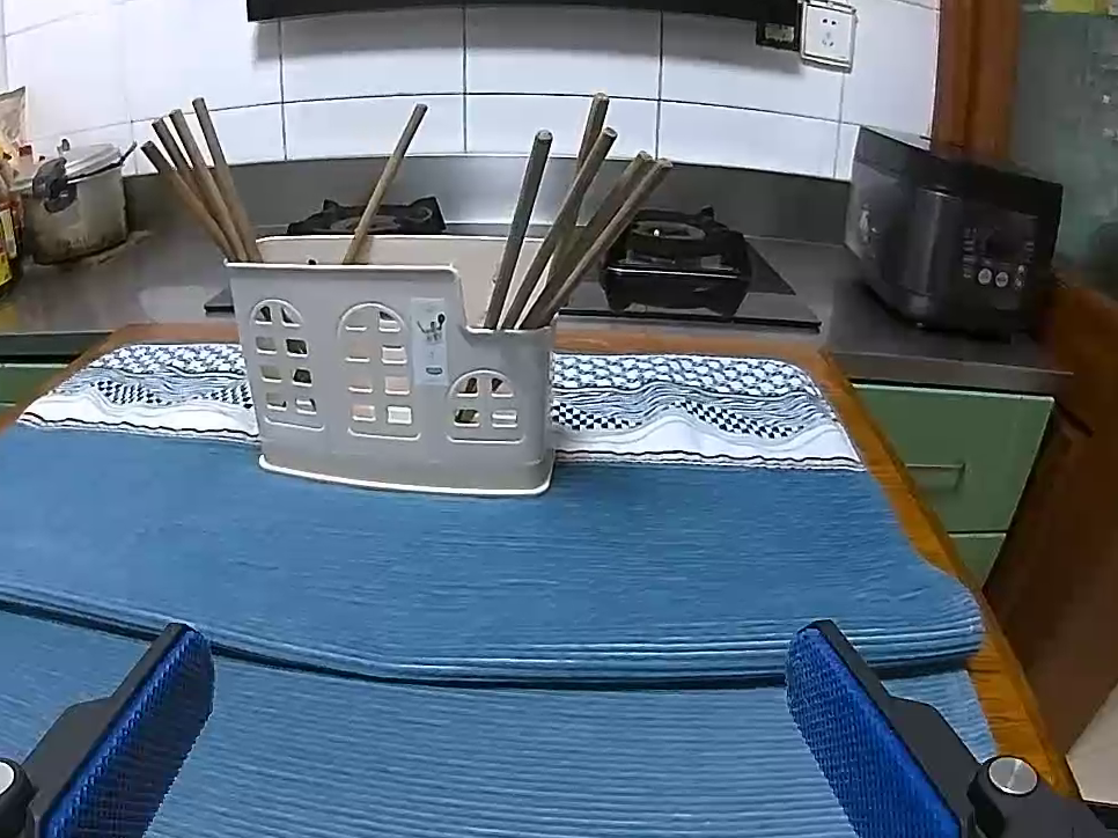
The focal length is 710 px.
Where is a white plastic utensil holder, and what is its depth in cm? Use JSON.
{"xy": [377, 381], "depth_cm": 40.3}
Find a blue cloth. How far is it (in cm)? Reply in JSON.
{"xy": [634, 570], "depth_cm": 36.5}
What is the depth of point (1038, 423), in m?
0.719
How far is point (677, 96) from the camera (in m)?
1.076
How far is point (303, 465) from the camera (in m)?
0.447
